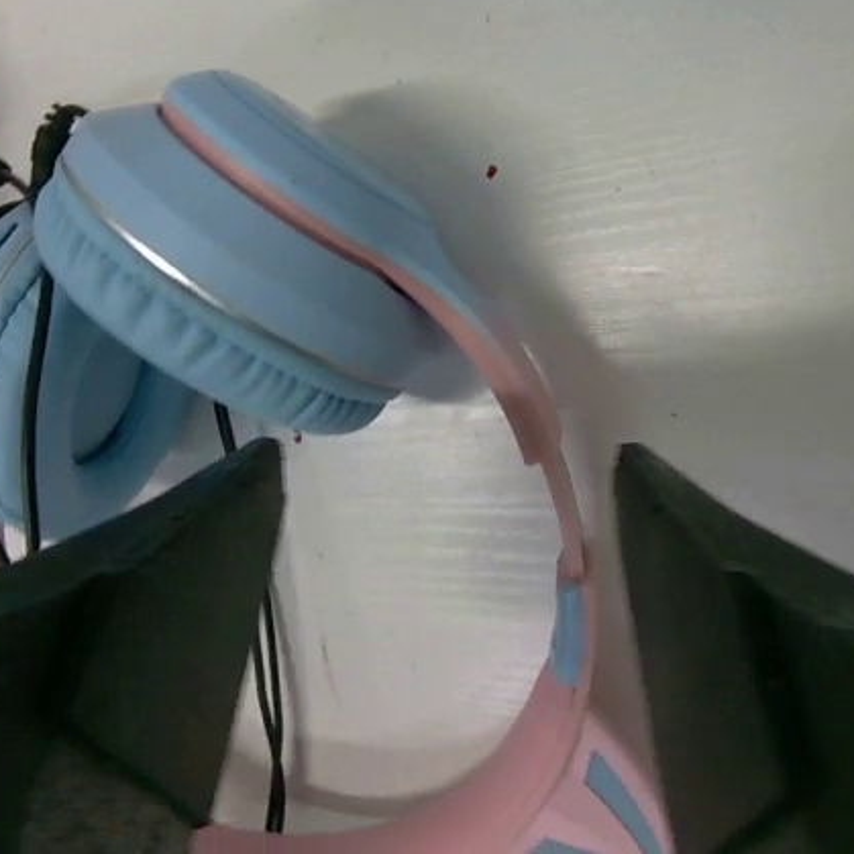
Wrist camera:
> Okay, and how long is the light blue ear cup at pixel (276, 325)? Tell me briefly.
I'd guess 78 mm.
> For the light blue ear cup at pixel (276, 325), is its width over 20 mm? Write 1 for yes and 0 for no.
1
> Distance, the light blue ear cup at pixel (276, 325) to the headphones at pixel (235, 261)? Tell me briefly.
Approximately 14 mm.
